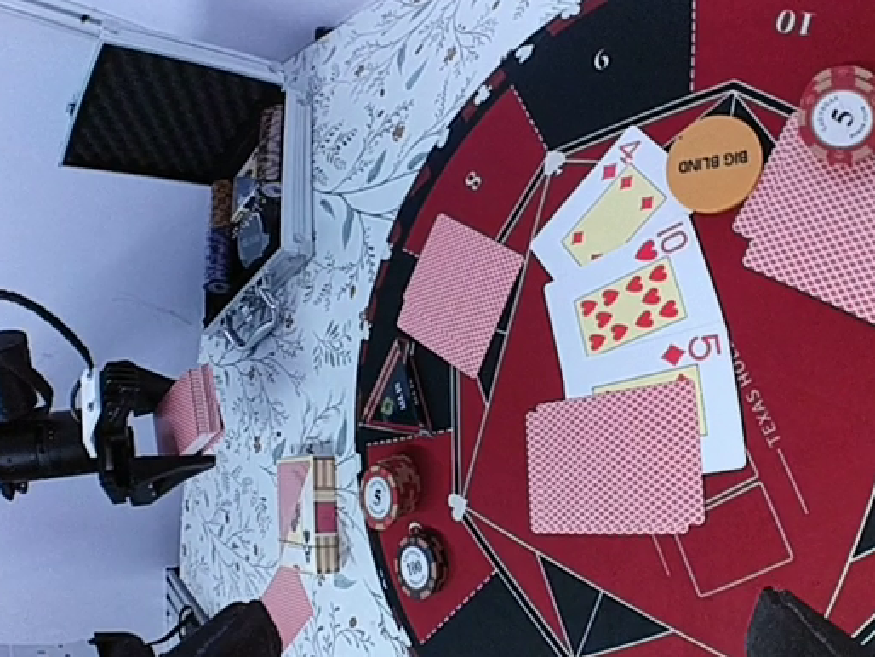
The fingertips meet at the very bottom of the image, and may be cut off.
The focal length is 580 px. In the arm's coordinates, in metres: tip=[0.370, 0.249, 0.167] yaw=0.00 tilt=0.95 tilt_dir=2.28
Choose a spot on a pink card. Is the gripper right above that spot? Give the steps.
Pink card: at (613, 455)
Spot straight below the gripper: (774, 532)
Offset right in the image ≈ -0.075 m
Offset up in the image ≈ 0.037 m
Image right, in the arm's axes = (cos(yaw), sin(yaw)) = (cos(0.00), sin(0.00)) = (1.000, 0.000)
Image up, in the arm's axes = (-sin(yaw), cos(yaw)) = (0.000, 1.000)
Move = offset right × image right + offset up × image up = -0.075 × (1.000, 0.000) + 0.037 × (0.000, 1.000) = (-0.075, 0.037) m
Goal = tip + move = (0.370, 0.249) + (-0.075, 0.037) = (0.295, 0.286) m
Distance to move = √((-0.075)² + 0.037²) = 0.084 m
Lined up (within 0.02 m)? 0.084 ≥ 0.02, so no
